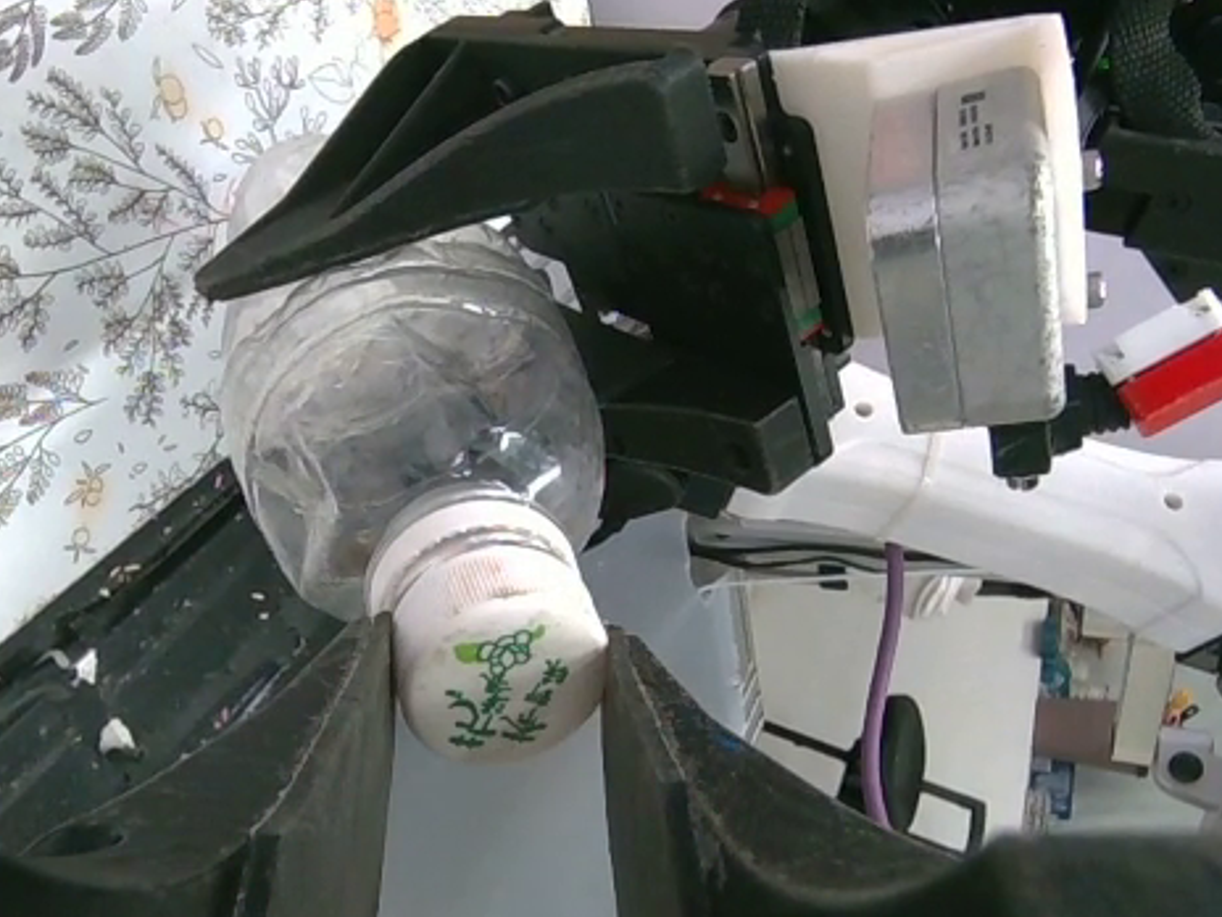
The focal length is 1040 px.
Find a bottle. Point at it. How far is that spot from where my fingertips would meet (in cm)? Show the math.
Where the fingertips would meet: pixel (499, 654), depth ≈ 14.9 cm
Bottle: pixel (414, 446), depth ≈ 17.2 cm
Forward = object depth - fingertip depth = 17.2 - 14.9 = 2.3 cm
Right of the fingertips ≈ -1.4 cm
Down from the fingertips ≈ -3.2 cm
Total distance = sqrt(forward^2 + right^2 + down^2) = sqrt(2.3^2 + (-1.4)^2 + (-3.2)^2) = 4.2 cm
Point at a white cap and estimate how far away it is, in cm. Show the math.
Position in the image: (480, 583)
Edges: (452, 503), (529, 755)
Span in pixels = sqrt((529 - 452)^2 + (755 - 503)^2) = 264 px
Real span ≈ 3.7 cm
Depth = focal length * real span / span in pixels = 1040 * 3.7 / 264 = 14.6 cm
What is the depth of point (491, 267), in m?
0.202
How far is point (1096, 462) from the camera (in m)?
0.392
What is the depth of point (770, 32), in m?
0.184
